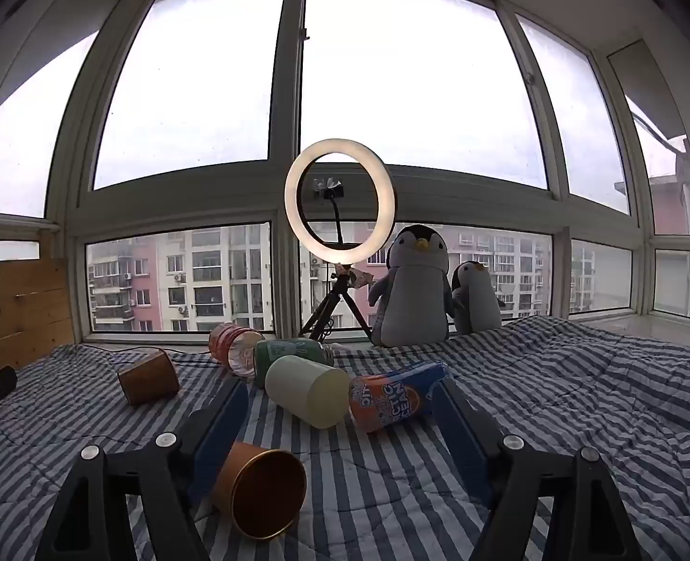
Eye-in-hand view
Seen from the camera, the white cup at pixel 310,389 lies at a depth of 29.6 centimeters.
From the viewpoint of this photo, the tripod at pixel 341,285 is 62.5 centimeters away.
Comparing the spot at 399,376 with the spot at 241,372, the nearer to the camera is the spot at 399,376.
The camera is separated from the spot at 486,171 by 79.7 centimeters.
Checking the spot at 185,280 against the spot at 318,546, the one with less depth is the spot at 318,546.
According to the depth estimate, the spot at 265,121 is 67.4 centimeters from the camera.
